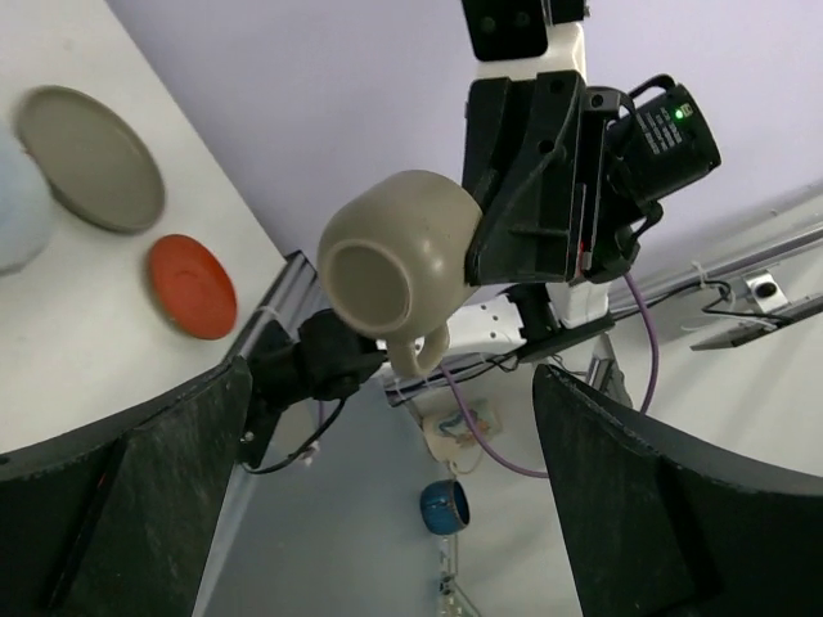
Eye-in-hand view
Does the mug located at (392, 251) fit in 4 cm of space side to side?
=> No.
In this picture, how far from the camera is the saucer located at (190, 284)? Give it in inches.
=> 20.7 in.
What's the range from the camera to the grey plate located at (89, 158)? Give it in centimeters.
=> 46.6 cm.
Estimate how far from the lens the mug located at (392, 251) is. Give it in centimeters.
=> 17.8 cm.
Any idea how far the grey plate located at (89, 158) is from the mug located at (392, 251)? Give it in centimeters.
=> 42.9 cm.
